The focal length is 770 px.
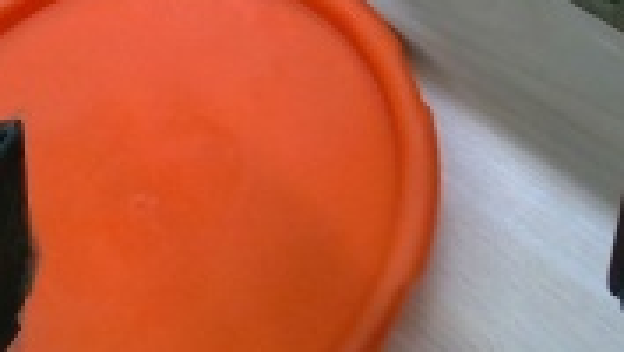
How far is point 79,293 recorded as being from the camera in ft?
0.62

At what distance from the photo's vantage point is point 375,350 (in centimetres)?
15.9

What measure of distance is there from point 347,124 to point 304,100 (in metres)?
0.01

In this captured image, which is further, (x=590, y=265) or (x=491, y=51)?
(x=491, y=51)

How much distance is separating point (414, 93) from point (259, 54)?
0.05 metres

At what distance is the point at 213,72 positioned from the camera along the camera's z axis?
20.5cm

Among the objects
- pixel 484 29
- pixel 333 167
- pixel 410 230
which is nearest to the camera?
pixel 410 230

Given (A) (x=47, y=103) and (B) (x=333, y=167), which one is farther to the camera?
(A) (x=47, y=103)

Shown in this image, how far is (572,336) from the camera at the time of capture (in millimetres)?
171

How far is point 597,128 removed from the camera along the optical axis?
0.623 ft

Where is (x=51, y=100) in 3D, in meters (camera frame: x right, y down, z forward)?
(-0.073, -0.021, 0.208)

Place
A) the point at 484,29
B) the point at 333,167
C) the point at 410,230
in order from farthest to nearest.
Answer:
the point at 484,29 → the point at 333,167 → the point at 410,230

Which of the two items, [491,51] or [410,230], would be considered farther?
[491,51]

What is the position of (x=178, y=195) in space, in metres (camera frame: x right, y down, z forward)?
(-0.035, 0.005, 0.195)

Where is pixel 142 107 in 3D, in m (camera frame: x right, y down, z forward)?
(-0.046, -0.019, 0.206)

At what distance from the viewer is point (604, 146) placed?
0.19 metres

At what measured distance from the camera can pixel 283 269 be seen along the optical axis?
18.0 cm

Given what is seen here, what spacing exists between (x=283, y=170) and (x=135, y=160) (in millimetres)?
41

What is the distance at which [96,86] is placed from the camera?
8.21 inches

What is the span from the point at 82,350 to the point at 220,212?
4.6 cm

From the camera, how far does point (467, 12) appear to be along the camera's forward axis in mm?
210

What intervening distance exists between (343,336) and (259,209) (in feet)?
0.14

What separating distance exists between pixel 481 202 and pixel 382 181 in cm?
2.5
